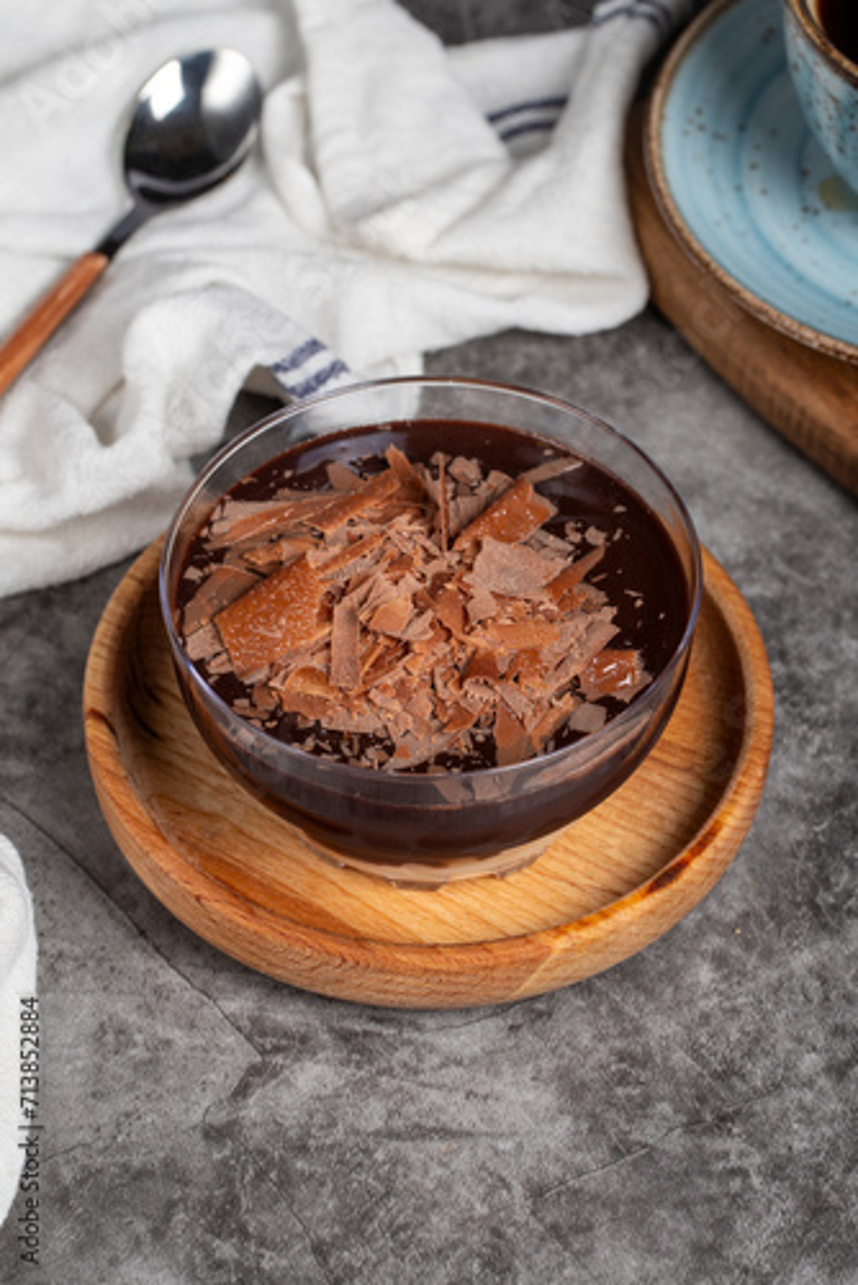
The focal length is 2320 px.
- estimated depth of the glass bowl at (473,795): 475 mm
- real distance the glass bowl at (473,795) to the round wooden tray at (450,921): 53 mm
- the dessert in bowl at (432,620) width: 115 mm
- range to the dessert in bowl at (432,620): 498 mm
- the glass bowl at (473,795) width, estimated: 114 mm
